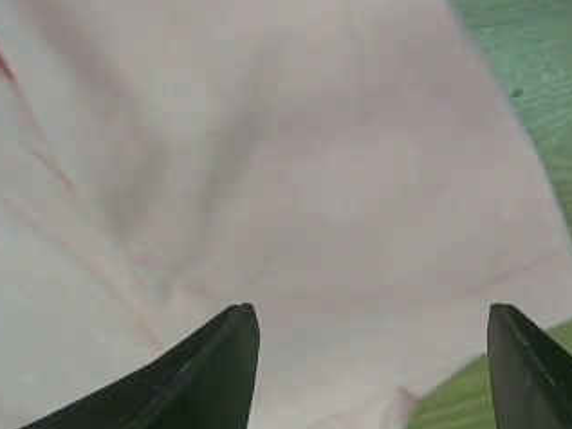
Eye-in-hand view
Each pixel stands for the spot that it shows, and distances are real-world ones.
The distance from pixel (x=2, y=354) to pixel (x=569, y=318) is 19.9 cm.
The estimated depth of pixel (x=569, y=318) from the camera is 25.2 cm.
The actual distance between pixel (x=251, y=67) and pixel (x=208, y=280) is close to 7.3 cm.
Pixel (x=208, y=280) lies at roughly 24.2 cm from the camera.
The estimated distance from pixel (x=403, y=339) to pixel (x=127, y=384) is 16.3 cm.
